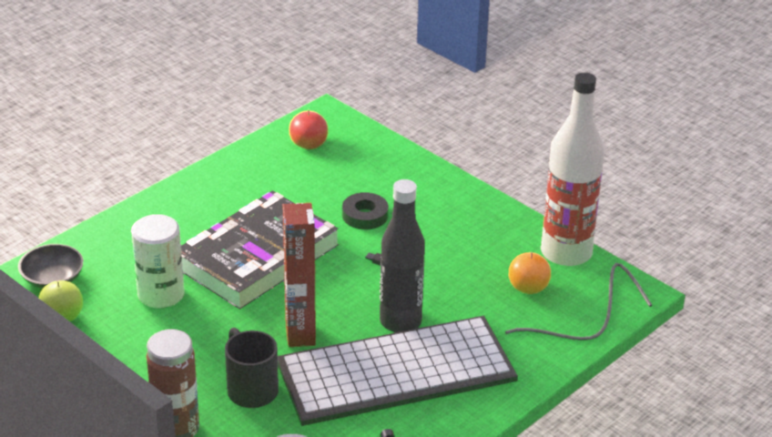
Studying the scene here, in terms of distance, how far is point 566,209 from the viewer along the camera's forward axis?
7.646 feet

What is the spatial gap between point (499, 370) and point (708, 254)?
4.620 ft

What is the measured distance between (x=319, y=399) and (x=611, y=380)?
115.3cm

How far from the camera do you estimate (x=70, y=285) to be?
2.25 metres

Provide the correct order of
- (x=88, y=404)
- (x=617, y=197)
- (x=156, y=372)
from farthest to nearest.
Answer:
(x=617, y=197) > (x=156, y=372) > (x=88, y=404)

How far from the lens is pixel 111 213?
8.105 ft

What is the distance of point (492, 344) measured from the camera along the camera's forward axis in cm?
222.3

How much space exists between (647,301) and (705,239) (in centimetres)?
124.1

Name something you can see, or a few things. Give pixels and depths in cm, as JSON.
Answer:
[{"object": "bowl", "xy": [50, 264], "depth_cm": 236.3}, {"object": "can", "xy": [157, 260], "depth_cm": 223.9}]

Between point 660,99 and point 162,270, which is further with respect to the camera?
point 660,99

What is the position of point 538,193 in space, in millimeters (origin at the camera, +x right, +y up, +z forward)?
(341, 56, 3642)

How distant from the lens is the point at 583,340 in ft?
7.40

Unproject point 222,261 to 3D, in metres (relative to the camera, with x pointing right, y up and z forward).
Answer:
(-0.234, -0.062, 2.333)

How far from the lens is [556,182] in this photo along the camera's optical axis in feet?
7.59

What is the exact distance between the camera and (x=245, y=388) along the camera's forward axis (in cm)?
211.8

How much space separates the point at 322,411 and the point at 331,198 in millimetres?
487

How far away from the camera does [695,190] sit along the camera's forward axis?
366.1 centimetres

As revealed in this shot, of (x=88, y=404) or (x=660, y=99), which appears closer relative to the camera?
(x=88, y=404)
